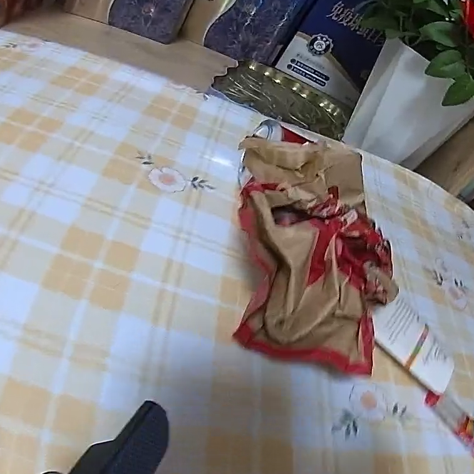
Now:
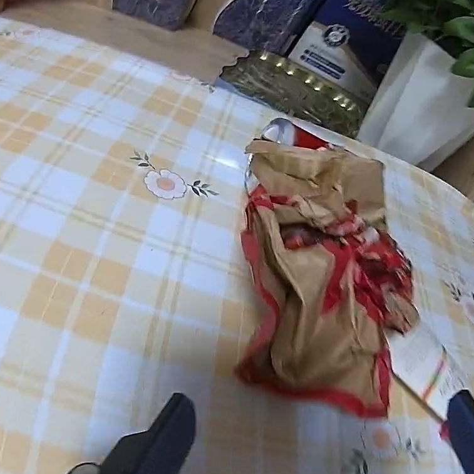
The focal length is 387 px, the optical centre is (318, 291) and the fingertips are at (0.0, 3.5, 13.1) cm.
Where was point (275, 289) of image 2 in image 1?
[267, 260]
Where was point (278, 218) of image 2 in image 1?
[269, 201]
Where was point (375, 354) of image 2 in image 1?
[358, 319]
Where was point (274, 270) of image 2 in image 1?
[266, 245]
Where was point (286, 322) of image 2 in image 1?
[277, 290]
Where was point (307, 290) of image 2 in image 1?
[295, 258]
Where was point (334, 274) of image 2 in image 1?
[318, 246]
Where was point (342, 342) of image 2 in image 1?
[327, 306]
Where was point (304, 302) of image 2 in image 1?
[293, 269]
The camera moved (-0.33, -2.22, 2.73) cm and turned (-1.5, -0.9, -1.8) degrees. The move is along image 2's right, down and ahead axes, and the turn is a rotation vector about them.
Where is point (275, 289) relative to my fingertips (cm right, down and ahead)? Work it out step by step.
In image 1: (267, 260)
Lens distortion: small
With the camera's turn undone = (267, 260) rotated by (1.5, 0.9, 1.8) degrees = (274, 248)
Shift in y = 248 - 289 = -41 px
Pixels from centre = 248 - 291 = -43 px
Depth = (focal length × move down - pixels from centre × move ahead) / shift = (387 × (-2.22) - (-43) × 2.73) / (-41) = (-859.14 - (-117.39)) / (-41) = -741.75 / (-41) = 18.1 cm
Right of the camera = (x - centre x) × depth / focal length = (275 - 318) × 18.1 / 387 = -2.0 cm
Down from the camera = (y - centre y) × depth / focal length = (289 - 291) × 18.1 / 387 = -0.1 cm
Offset = (right, down, depth) - fingertips = (-2.0, -0.1, 18.1) - (0.0, 3.5, 13.1) = (-2.0, -3.6, 5.0) cm
Between the fingers? no
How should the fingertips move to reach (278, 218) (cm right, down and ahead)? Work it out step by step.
In image 1: (269, 201)
Lens distortion: small
With the camera's turn undone = (269, 201) rotated by (1.5, 0.9, 1.8) degrees = (278, 189)
Shift in y = 189 - 218 = -29 px
Pixels from centre = 189 - 291 = -102 px
Depth = (focal length × move down - pixels from centre × move ahead) / shift = (387 × (-2.22) - (-102) × 2.73) / (-29) = (-859.14 - (-278.46)) / (-29) = -580.68 / (-29) = 20.0 cm
Right of the camera = (x - centre x) × depth / focal length = (278 - 318) × 20.0 / 387 = -2.1 cm
Down from the camera = (y - centre y) × depth / focal length = (218 - 291) × 20.0 / 387 = -3.8 cm
Offset = (right, down, depth) - fingertips = (-2.1, -3.8, 20.0) - (0.0, 3.5, 13.1) = (-2.1, -7.3, 6.9) cm
Between the fingers? no
